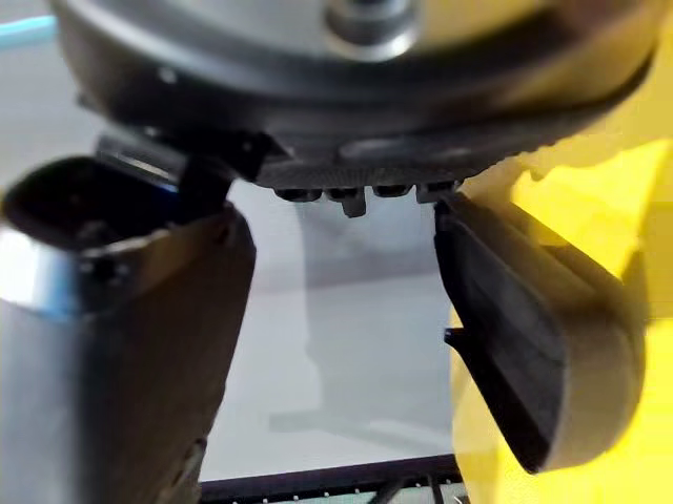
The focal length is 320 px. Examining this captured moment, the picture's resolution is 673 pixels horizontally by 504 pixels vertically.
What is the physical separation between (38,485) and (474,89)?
0.276 feet

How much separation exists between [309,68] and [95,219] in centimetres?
3.9

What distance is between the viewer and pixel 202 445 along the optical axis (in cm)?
7.3

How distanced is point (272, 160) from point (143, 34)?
2.7 cm

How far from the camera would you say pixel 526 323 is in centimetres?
17.1

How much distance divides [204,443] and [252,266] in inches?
1.68

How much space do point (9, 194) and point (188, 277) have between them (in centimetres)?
2.5

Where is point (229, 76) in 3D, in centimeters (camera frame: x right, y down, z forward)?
(-1.6, -2.6, 4.5)

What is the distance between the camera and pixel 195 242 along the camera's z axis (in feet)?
0.178

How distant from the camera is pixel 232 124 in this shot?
0.052 m

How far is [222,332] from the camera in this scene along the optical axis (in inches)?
2.65

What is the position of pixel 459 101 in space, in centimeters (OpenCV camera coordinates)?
(1.8, -2.4, 4.9)

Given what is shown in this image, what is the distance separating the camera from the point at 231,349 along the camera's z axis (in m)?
0.075

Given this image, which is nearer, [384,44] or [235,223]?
[384,44]

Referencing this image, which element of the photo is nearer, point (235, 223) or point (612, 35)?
point (612, 35)

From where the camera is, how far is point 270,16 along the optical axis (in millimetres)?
43

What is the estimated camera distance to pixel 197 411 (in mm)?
67

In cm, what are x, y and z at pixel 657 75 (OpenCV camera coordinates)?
(13.4, -7.8, 13.0)

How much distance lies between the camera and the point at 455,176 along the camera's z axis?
0.080 metres

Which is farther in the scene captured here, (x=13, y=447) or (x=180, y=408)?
(x=180, y=408)

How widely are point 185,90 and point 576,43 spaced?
56 millimetres
